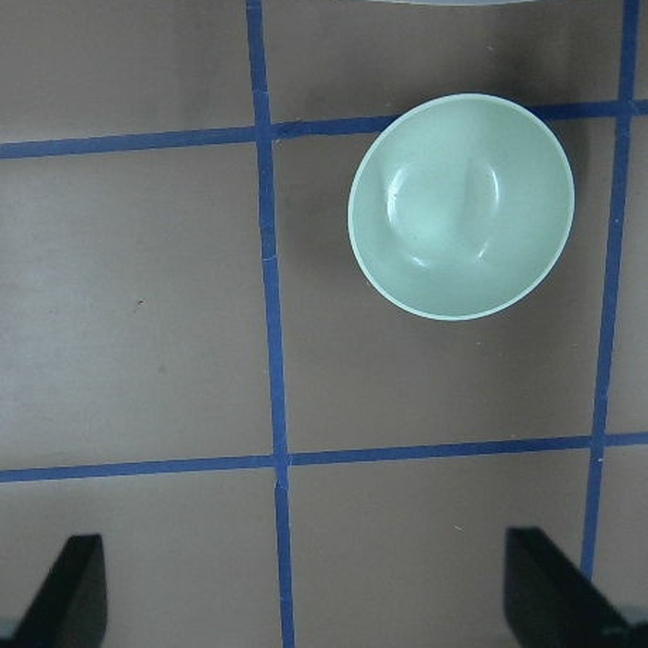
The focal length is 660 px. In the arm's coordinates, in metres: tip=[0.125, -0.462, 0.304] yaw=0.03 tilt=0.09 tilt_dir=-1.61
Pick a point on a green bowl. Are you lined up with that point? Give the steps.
Green bowl: at (461, 194)
Spot straight below the gripper: (272, 304)
Offset right in the picture ≈ 0.127 m
Offset up in the picture ≈ 0.074 m
Picture right, in the arm's axes = (cos(yaw), sin(yaw)) = (cos(0.03), sin(0.03)) = (1.000, 0.030)
Picture up, in the arm's axes = (-sin(yaw), cos(yaw)) = (-0.030, 1.000)
Move = offset right × picture right + offset up × picture up = 0.127 × (1.000, 0.030) + 0.074 × (-0.030, 1.000) = (0.125, 0.078) m
Target = tip + move = (0.125, -0.462) + (0.125, 0.078) = (0.250, -0.384) m
Distance to move = √(0.125² + 0.078²) = 0.147 m
Lined up (within 0.02 m)? 0.147 ≥ 0.02, so no
